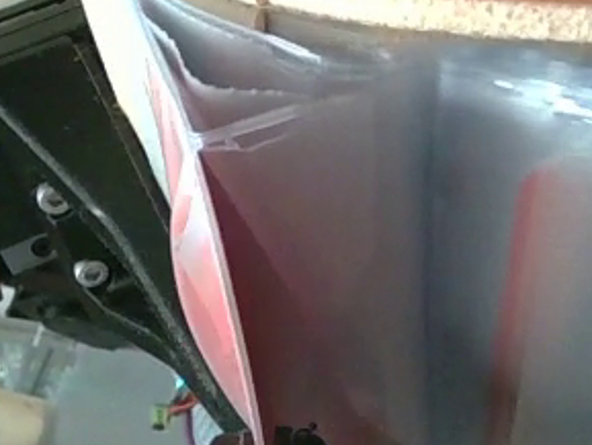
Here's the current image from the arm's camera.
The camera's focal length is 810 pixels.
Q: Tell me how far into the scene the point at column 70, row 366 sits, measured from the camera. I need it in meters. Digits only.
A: 0.843
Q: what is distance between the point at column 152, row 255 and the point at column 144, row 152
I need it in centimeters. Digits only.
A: 1.9
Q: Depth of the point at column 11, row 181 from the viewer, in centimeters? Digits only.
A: 16.9
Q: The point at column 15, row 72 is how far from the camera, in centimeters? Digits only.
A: 14.4
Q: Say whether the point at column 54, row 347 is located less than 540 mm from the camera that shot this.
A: Nope.
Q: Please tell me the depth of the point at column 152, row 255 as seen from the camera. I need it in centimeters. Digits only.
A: 12.6
